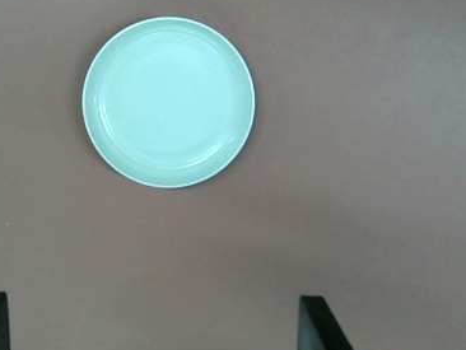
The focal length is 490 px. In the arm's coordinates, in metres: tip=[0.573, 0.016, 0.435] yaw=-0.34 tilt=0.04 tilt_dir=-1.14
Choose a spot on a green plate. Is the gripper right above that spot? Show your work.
Green plate: at (168, 103)
Spot straight below the gripper: (167, 124)
Offset right in the picture ≈ 0.002 m
Offset up in the picture ≈ 0.025 m
Picture right, in the arm's axes = (cos(yaw), sin(yaw)) = (cos(-0.34), sin(-0.34)) = (0.943, -0.333)
Picture up, in the arm's axes = (-sin(yaw), cos(yaw)) = (0.333, 0.943)
Move = offset right × picture right + offset up × picture up = 0.002 × (0.943, -0.333) + 0.025 × (0.333, 0.943) = (0.010, 0.023) m
Goal = tip + move = (0.573, 0.016) + (0.010, 0.023) = (0.583, 0.039) m
Distance to move = √(0.010² + 0.023²) = 0.025 m
Lined up (within 0.02 m)? 0.025 ≥ 0.02, so no
